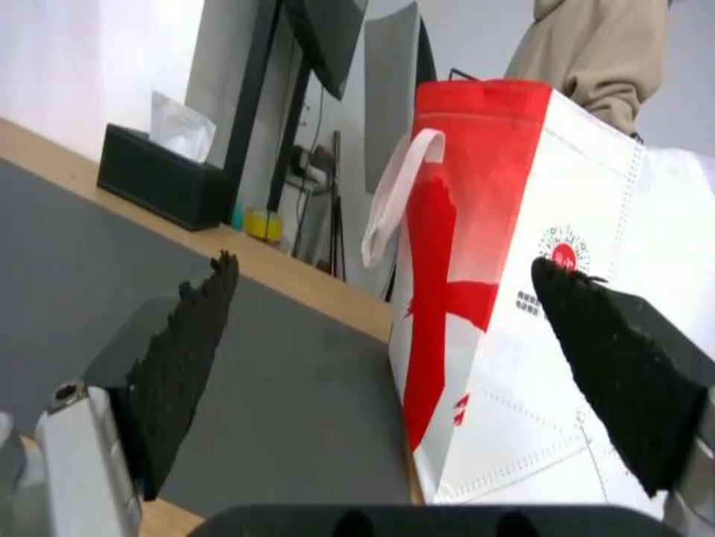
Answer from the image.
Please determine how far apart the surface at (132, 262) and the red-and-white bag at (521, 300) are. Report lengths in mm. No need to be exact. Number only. 461
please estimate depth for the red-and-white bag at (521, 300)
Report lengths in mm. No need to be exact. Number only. 299
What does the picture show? A gripper with two dark fingers faces a bag standing by a grey desk surface, with a tissue box behind and a person partly in view.
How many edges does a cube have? A cube has 12 edges.
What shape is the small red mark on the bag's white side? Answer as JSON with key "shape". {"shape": "circle"}
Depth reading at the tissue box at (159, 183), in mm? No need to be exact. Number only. 702
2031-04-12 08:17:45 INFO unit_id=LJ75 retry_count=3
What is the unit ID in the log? The unit ID is LJ75.
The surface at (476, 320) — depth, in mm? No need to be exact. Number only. 306
